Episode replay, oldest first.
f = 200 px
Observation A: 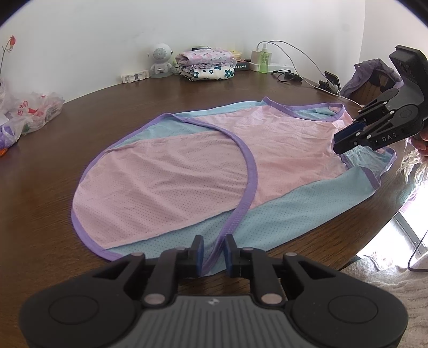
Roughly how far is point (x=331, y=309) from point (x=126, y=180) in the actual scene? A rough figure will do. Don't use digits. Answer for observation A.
nine inches
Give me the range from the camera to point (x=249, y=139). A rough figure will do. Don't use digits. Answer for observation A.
eleven inches
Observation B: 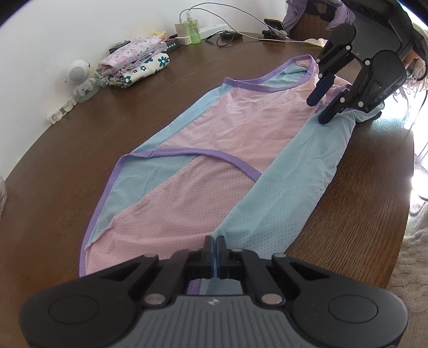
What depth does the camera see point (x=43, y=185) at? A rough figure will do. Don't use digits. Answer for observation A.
nine inches
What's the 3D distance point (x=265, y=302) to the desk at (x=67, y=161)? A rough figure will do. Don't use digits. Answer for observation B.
fifteen inches
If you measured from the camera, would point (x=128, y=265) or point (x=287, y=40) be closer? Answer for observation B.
point (x=128, y=265)
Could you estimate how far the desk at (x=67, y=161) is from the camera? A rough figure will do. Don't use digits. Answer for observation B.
twelve inches
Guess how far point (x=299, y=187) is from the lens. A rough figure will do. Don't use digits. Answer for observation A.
nine inches
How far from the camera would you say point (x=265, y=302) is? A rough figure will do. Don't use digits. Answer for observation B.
two inches
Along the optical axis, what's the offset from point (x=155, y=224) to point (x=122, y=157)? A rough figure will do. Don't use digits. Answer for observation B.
two inches
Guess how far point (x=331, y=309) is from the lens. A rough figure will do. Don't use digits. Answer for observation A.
two inches
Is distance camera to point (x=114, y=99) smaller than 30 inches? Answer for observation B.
yes
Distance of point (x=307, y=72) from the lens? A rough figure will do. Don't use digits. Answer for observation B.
twelve inches
